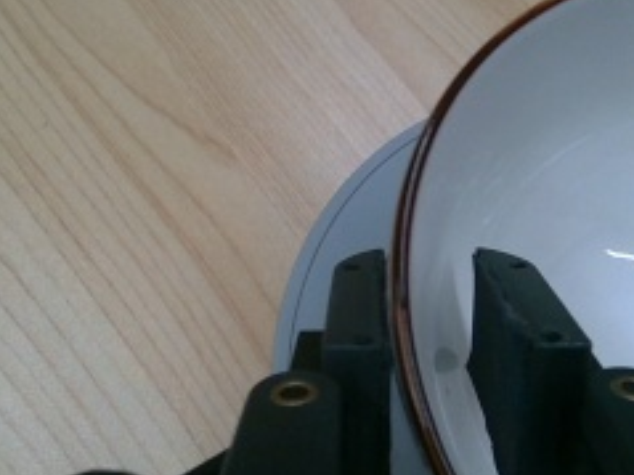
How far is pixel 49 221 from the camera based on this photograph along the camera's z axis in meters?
0.16

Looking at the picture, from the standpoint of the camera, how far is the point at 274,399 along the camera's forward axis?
2.64 inches

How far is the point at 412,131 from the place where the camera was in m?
0.16

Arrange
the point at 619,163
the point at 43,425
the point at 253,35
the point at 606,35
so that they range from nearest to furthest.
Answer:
the point at 606,35, the point at 619,163, the point at 43,425, the point at 253,35

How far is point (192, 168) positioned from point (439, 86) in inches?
2.94

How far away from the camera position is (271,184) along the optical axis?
0.16 metres

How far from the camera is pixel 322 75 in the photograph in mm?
172

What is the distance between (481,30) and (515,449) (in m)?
0.14

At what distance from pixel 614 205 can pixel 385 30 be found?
0.09 meters

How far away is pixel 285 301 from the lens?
5.56 inches

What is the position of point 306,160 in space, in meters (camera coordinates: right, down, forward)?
(-0.002, -0.021, 0.161)

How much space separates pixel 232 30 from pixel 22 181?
73mm

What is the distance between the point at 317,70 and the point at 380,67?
19 mm

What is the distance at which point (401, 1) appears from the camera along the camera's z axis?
0.601 feet

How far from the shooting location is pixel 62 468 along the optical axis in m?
0.13

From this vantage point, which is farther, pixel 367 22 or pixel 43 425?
pixel 367 22

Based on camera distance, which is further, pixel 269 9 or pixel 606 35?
pixel 269 9

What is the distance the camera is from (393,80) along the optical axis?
0.560 feet

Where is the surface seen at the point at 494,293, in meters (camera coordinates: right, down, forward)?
(0.026, 0.008, 0.082)

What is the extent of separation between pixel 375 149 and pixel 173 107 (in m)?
0.06

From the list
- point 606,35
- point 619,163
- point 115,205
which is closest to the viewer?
point 606,35

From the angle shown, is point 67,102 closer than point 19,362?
No

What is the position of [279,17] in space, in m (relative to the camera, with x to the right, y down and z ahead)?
(-0.011, -0.068, 0.182)
